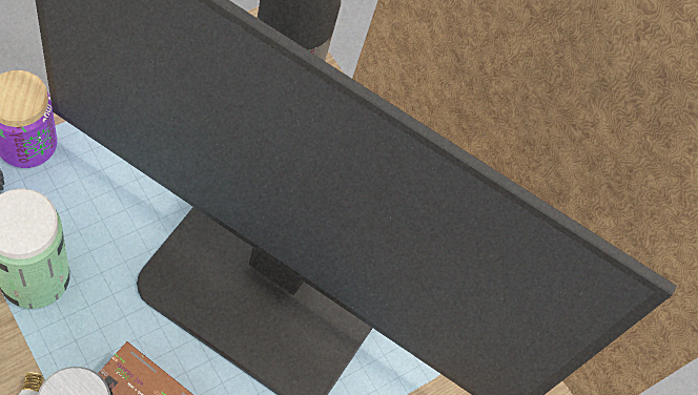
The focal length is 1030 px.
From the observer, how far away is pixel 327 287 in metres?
0.94

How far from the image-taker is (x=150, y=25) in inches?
29.80

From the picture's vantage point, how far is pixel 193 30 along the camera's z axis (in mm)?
729

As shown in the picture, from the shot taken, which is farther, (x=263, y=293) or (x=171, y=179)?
(x=263, y=293)

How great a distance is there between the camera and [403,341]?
3.061ft

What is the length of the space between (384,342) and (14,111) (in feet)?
1.39

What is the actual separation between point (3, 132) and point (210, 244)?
0.746 feet

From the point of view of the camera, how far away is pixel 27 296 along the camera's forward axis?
37.20 inches

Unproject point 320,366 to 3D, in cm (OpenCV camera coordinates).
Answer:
(-2.8, 16.3, 99.5)

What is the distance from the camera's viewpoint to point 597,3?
3.314 feet

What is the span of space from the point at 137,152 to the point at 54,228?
113 mm

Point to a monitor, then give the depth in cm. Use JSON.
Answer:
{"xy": [317, 198], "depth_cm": 81.5}

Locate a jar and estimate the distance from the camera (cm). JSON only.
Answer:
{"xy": [21, 119], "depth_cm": 95.8}

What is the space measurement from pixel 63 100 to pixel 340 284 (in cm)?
30.9

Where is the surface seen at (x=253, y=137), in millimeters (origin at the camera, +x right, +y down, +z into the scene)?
(-74, -47, 798)

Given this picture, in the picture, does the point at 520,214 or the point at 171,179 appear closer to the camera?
the point at 520,214

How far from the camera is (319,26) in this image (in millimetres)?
955

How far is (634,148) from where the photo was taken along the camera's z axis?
1060 mm
